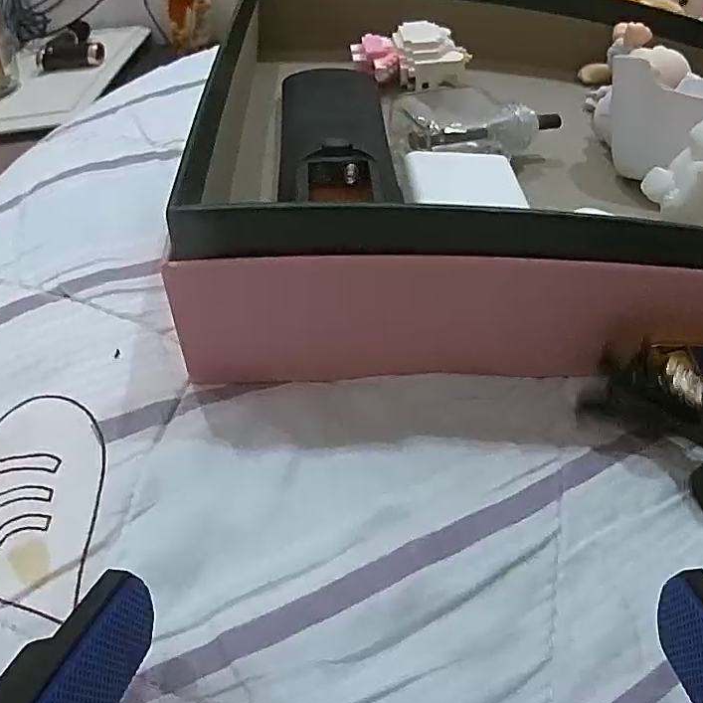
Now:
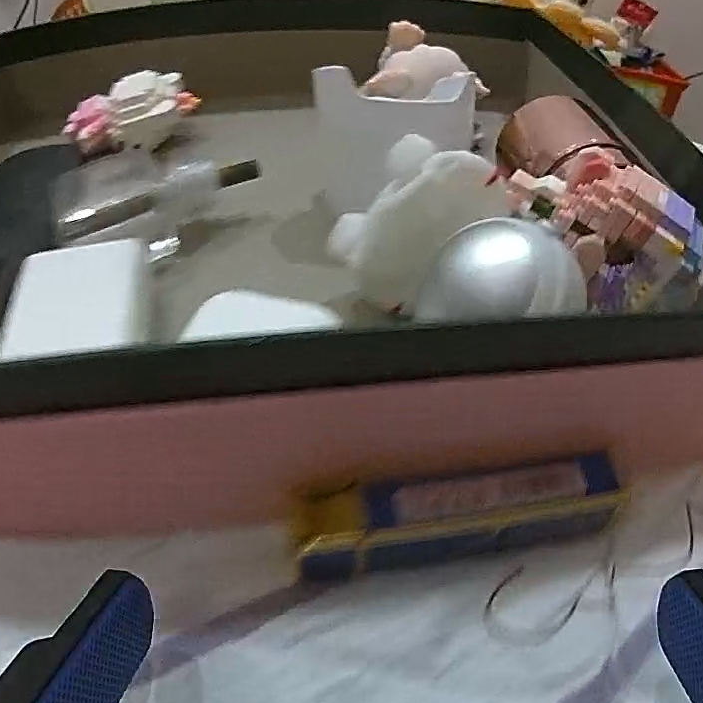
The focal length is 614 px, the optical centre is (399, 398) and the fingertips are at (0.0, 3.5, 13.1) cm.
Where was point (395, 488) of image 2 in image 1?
out of view
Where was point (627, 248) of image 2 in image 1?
out of view
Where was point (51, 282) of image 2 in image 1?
[448, 176]
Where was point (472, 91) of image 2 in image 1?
out of view
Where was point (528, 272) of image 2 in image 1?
out of view
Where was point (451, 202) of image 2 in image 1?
out of view
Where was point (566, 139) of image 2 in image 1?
out of view
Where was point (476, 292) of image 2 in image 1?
out of view
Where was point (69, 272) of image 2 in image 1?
[454, 169]
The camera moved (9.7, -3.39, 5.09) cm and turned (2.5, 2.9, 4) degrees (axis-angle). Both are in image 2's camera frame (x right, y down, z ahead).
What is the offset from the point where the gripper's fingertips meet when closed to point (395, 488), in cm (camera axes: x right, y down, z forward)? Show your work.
Match in image 1: out of view, so can't triangulate
Depth: about 13.1 cm
Right of the camera = (x - centre x) * depth / focal length = (395 - 399) * 13.1 / 614 = -0.1 cm
Down from the camera = (y - centre y) * depth / focal length = (488 - 398) * 13.1 / 614 = 1.9 cm
Offset = (right, down, depth) - fingertips = (-0.1, 1.9, 13.1) - (0.0, 3.5, 13.1) = (-0.1, -1.6, 0.0) cm
Is that point where the fingertips would close? maybe
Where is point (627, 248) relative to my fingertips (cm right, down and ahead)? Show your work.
Match in image 1: out of view, so can't triangulate
Depth: about 15.7 cm
Right of the camera: about 6.3 cm
Down from the camera: about -4.1 cm
Offset = (right, down, depth) - fingertips = (6.3, -4.1, 15.7) - (0.0, 3.5, 13.1) = (6.3, -7.6, 2.6) cm
Is that point where the fingertips would close? no
